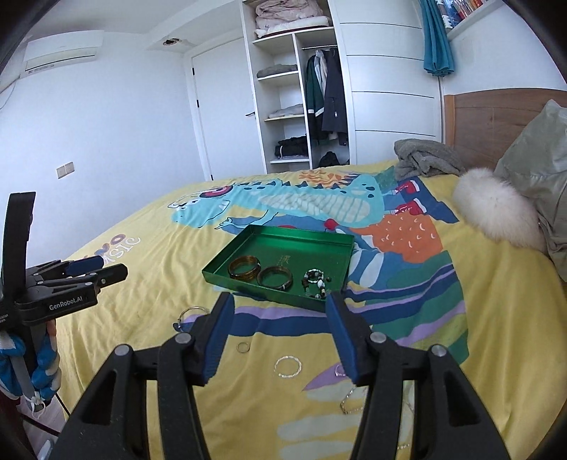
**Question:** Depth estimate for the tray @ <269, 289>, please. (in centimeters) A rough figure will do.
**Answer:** 39 cm

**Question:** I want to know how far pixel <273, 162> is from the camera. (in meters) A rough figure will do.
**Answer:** 1.83 m

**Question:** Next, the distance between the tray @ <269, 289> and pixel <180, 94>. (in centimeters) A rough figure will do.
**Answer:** 272 cm

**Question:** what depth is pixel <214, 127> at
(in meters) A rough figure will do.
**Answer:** 2.28 m

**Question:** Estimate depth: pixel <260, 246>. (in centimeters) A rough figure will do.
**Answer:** 58 cm

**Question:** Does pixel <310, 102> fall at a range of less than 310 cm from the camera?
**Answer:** Yes

